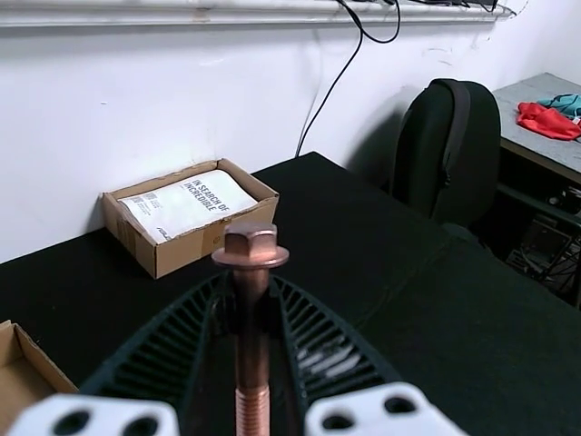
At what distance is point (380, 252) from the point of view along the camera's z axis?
58.5 centimetres

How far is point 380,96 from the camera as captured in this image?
0.89m

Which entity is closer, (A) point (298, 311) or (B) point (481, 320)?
(A) point (298, 311)

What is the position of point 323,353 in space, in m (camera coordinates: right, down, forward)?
(0.009, 0.032, 0.091)

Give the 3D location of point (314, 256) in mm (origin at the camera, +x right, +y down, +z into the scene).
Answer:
(43, 61, 548)

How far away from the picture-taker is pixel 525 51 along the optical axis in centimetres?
154.2

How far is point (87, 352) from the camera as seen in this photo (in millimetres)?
366

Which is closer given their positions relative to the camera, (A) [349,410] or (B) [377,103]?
(A) [349,410]

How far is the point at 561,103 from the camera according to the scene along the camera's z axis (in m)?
1.48

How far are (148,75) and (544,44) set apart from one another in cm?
184.9

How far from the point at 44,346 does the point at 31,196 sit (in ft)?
0.47

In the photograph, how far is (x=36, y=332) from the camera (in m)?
0.37

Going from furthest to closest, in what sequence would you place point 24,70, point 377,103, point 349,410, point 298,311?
point 377,103 → point 24,70 → point 298,311 → point 349,410

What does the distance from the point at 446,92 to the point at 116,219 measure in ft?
2.51

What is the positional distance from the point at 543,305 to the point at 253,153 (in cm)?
46.4

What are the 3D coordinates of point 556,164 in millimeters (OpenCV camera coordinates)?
(753, -126, 1135)

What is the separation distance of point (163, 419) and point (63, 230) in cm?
44.3

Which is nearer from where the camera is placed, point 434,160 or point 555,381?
point 555,381

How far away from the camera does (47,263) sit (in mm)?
434

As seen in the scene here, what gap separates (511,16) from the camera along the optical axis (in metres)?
1.24

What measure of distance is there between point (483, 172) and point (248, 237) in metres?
1.10

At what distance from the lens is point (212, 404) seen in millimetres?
354

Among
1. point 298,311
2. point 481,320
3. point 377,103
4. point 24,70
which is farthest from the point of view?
point 377,103
